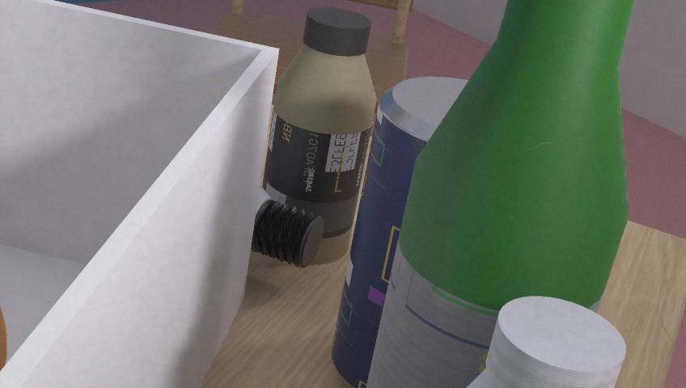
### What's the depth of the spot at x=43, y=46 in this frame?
0.42 m

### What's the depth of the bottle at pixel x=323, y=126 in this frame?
0.46 m

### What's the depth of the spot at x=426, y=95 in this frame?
0.38 m

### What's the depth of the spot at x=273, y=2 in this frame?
4.10 m

